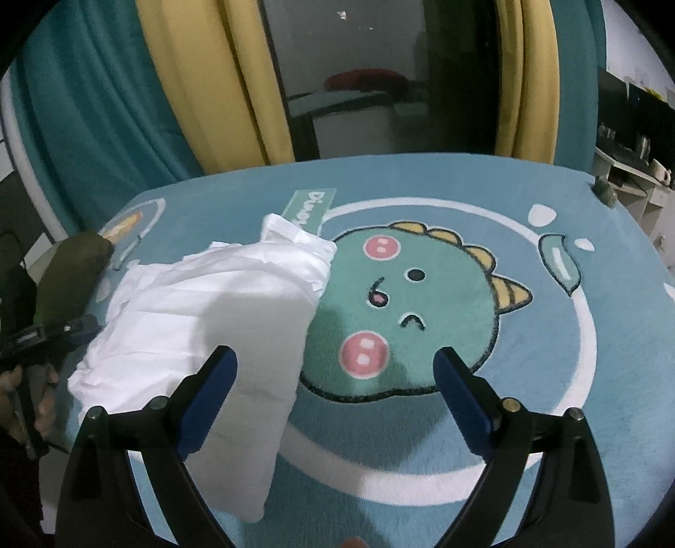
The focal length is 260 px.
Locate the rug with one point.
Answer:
(549,401)

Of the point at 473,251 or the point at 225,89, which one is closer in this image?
the point at 473,251

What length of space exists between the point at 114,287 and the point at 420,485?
17.54 inches

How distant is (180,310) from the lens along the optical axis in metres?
0.161

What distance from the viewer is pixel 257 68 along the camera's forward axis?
348 millimetres

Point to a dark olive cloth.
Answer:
(71, 274)

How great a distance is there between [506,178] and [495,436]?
15.36 inches

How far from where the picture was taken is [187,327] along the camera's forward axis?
0.504 feet

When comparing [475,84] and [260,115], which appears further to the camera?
[475,84]

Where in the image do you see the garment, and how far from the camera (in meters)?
(202, 321), 0.155 meters

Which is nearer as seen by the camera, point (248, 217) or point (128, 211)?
point (248, 217)

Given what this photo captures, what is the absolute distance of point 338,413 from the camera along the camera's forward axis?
0.512ft

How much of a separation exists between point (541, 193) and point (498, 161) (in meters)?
0.107

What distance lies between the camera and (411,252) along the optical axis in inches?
9.76

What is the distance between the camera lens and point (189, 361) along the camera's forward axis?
0.140 meters

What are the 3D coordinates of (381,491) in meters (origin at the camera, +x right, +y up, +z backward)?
(0.027, -0.128, -0.115)

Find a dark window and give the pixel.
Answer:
(380, 76)

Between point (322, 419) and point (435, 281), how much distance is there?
0.485 feet

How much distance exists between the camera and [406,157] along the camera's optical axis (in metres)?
0.395

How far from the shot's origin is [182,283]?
0.572ft

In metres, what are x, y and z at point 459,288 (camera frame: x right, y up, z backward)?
(0.108, -0.009, -0.208)
